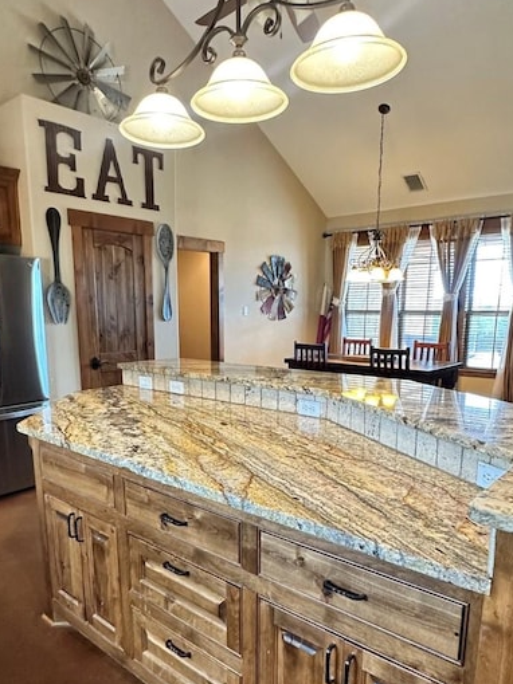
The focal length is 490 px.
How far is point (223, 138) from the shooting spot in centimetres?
584

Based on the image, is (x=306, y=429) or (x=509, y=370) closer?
(x=306, y=429)

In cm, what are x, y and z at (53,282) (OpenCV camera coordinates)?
(-160, -44, 387)

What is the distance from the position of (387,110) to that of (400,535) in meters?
5.35

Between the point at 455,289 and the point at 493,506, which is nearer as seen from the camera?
the point at 493,506

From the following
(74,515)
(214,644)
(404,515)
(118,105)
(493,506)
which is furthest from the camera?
(118,105)

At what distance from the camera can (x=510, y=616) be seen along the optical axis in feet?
2.57

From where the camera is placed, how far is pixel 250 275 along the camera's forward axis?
6272 mm

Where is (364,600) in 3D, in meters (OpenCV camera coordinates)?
(0.24, 0.57, 0.99)

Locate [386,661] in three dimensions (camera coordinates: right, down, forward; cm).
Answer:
(28, 69, 97)

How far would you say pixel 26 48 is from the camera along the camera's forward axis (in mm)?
4095

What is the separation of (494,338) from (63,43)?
5.35 meters

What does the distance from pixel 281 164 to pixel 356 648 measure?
642 centimetres

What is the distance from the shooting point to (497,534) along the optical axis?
2.62ft

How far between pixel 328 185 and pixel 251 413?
17.8ft

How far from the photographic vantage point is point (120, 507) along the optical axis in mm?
1562

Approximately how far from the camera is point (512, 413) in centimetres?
152

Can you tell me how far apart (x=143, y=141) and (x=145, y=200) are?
2314 millimetres

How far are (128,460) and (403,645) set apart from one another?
88cm

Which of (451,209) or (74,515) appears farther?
(451,209)

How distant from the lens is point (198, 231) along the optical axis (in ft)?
18.4

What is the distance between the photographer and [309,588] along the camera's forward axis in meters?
1.09

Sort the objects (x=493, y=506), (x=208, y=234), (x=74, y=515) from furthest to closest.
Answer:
(x=208, y=234)
(x=74, y=515)
(x=493, y=506)
